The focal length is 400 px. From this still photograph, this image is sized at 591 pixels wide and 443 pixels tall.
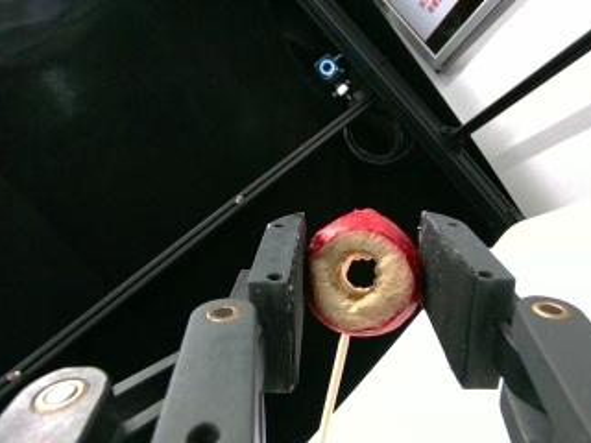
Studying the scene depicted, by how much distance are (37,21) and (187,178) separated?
68.1cm

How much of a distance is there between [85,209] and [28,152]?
0.767 ft

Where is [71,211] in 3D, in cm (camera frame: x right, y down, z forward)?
(-67.7, -3.1, 127.6)

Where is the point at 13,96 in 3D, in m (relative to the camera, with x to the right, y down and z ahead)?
(-0.849, -0.379, 1.287)

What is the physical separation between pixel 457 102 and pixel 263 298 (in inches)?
72.60

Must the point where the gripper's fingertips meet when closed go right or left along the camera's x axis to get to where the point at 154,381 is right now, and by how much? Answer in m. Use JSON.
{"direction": "left", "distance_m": 0.041}

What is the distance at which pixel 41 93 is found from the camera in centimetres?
130.8

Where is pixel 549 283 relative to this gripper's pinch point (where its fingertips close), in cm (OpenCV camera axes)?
(22.5, 5.3, 25.3)

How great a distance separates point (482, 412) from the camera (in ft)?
0.949

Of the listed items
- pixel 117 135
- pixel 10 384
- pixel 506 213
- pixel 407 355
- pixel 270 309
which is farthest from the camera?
pixel 506 213

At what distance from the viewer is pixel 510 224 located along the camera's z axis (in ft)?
4.739

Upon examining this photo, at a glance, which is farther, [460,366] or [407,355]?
[407,355]

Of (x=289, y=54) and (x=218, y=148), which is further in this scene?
(x=289, y=54)

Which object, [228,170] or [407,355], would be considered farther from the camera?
[228,170]

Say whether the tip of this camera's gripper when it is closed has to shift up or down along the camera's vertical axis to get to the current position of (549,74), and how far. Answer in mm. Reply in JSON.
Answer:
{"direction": "up", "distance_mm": 409}

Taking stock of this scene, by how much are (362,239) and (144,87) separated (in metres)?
1.473

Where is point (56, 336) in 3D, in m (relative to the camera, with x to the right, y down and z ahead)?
(-0.663, 0.322, 1.175)

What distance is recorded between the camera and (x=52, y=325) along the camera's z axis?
47.83 inches

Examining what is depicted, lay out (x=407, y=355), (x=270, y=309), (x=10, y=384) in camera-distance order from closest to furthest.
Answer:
1. (x=270, y=309)
2. (x=407, y=355)
3. (x=10, y=384)

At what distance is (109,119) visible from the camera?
1.347 metres

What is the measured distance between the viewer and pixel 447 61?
5.374 feet

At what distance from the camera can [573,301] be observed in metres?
0.314

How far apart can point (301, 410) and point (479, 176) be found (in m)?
1.047

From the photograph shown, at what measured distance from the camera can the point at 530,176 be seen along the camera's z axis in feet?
5.216

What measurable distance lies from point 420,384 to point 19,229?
49.59 inches

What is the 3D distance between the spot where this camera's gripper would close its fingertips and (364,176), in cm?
148.5

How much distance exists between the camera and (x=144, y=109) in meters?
1.380
